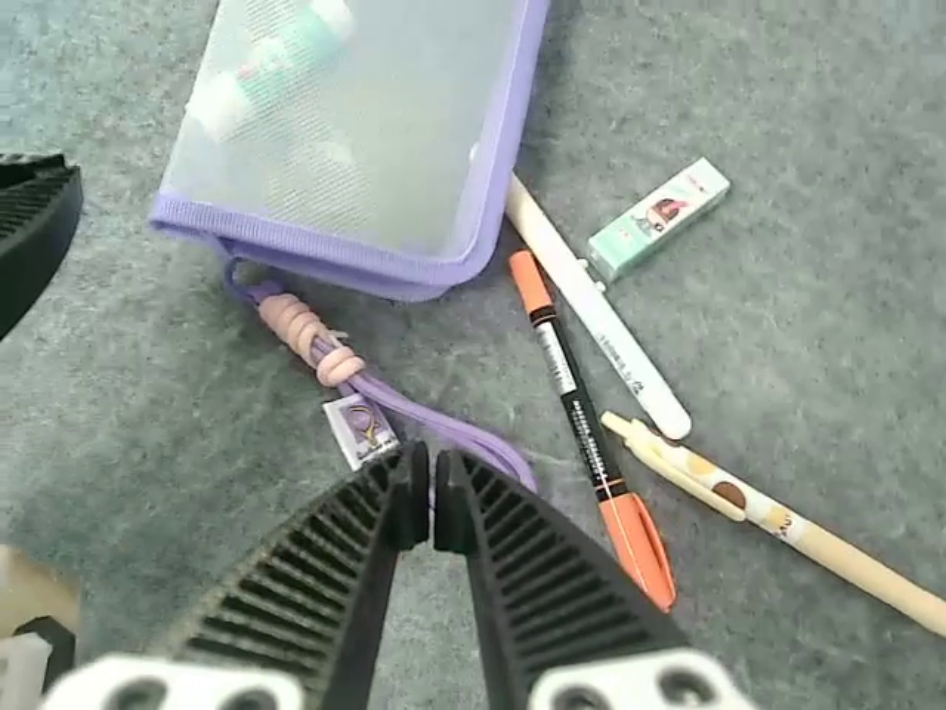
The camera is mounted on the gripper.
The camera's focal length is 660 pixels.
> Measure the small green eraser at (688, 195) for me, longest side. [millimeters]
Approx. 66 millimeters.
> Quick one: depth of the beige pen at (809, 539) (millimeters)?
Approx. 230 millimeters.
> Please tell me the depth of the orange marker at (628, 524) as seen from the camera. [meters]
Approx. 0.231 meters.
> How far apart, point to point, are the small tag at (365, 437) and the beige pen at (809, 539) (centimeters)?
Approx. 16.1 centimeters.
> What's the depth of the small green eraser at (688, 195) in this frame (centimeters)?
Approx. 26.9 centimeters.
